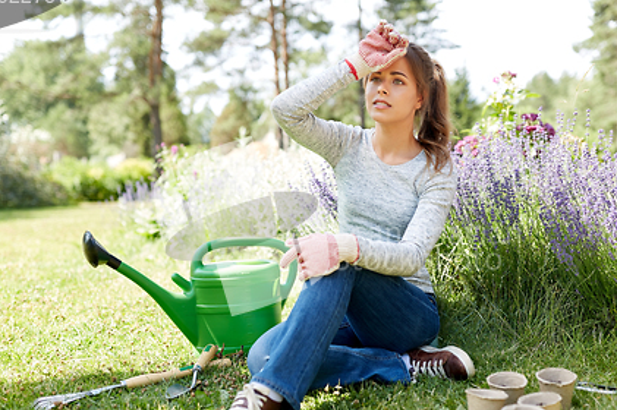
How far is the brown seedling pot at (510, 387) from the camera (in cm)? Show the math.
Edges: (486, 381), (527, 381)
Real size ≈ 13.3 cm
Size in the image = 527 - 486 = 41 px
Focal length ≈ 540 px
Depth = focal length * real size / size in the image = 540 * 13.3 / 41 = 175.2 cm
